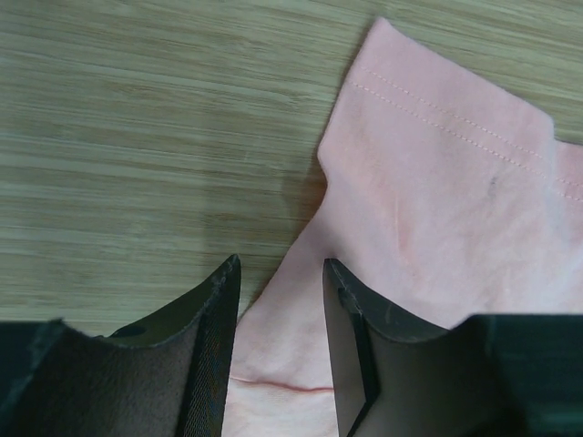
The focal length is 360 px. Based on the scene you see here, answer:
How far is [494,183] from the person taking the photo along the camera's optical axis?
0.165 m

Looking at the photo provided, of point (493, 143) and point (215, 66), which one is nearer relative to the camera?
point (215, 66)

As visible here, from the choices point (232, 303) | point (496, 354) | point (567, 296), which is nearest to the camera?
point (496, 354)

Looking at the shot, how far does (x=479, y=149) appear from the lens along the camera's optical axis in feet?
0.521

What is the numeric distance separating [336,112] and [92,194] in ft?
0.329

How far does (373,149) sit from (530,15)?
88 millimetres

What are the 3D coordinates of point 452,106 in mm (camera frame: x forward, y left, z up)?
(152, -68, 49)

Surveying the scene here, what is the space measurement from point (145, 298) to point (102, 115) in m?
0.074

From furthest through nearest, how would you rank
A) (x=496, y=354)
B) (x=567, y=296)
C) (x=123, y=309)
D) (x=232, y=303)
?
(x=567, y=296) → (x=123, y=309) → (x=232, y=303) → (x=496, y=354)

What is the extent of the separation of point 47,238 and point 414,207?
5.95 inches

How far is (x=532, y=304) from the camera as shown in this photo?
18.9 cm

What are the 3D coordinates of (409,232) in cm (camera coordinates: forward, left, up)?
(16.3, -5.4, -0.6)

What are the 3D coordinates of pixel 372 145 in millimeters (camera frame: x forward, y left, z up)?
(150, -33, 32)

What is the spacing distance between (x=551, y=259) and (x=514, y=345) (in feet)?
0.617

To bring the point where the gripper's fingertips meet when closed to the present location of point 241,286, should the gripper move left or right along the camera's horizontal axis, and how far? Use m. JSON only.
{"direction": "left", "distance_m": 0.019}

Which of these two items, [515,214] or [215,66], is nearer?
[215,66]

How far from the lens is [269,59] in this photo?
0.443 feet

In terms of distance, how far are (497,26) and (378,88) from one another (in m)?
0.059

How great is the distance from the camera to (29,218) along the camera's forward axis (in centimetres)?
13.3

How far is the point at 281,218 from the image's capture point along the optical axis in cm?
15.2

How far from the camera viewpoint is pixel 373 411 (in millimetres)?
71

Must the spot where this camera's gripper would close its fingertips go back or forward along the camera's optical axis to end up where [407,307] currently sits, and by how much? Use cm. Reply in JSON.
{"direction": "forward", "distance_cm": 2.4}

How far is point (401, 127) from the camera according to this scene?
15.0cm

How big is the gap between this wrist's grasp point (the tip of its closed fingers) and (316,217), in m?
0.024

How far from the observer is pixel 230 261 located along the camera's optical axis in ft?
0.451

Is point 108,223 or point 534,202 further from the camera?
point 534,202

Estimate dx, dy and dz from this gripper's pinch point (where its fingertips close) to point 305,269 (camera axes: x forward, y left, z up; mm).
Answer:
(9, -9, -3)
